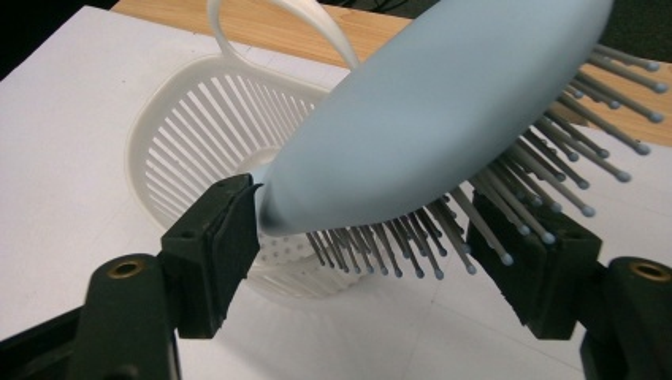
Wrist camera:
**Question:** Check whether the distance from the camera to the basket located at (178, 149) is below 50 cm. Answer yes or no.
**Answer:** Yes

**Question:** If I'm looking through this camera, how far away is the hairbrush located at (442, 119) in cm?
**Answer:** Around 4.6 cm

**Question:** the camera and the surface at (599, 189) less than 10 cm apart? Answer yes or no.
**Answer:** No

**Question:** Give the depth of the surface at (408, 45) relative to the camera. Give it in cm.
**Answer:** Around 6.3 cm

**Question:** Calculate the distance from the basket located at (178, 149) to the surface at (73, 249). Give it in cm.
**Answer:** Around 14.3 cm

